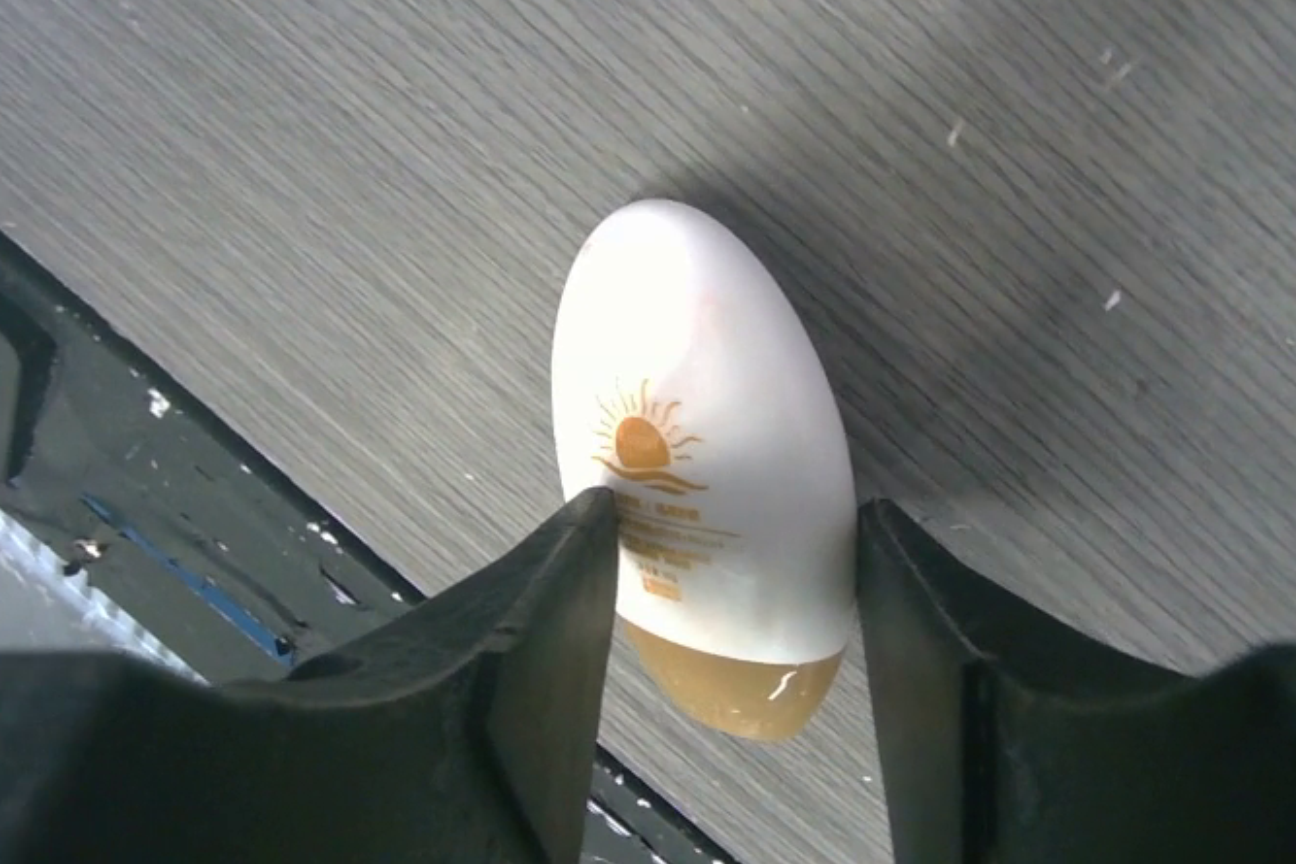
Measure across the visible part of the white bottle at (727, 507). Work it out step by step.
Physical size ≈ 9.2 cm
Opposite edges: (600, 225), (817, 706)
Size in pixels = √((817 − 600)² + (706 − 225)²) = 528 px
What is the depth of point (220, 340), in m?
0.201
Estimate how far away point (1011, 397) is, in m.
0.139
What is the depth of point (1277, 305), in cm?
11.9
